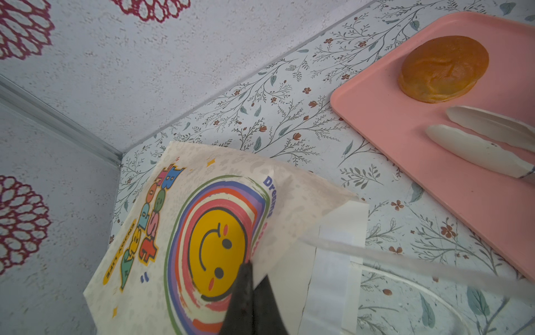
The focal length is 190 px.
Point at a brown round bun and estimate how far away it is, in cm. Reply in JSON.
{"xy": [443, 67], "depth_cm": 24.8}
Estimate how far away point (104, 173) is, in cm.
53.6
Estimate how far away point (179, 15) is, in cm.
38.9
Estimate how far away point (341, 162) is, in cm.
29.1
